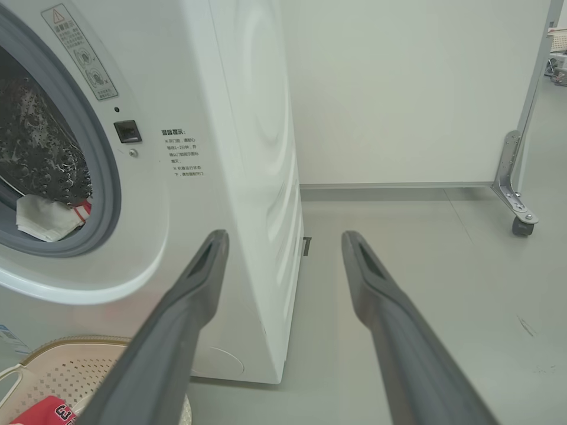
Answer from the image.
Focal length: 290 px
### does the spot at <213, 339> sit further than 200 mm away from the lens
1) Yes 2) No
1) Yes

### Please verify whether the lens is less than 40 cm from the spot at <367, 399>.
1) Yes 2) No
2) No

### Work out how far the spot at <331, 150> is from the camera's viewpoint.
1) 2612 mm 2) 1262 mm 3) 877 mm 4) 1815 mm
3) 877 mm

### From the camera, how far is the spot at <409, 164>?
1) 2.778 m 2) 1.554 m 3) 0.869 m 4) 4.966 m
3) 0.869 m

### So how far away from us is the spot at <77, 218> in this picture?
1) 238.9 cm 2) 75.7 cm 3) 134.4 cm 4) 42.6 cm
4) 42.6 cm

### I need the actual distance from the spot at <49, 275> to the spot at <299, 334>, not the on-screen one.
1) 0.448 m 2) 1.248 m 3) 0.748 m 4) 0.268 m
1) 0.448 m

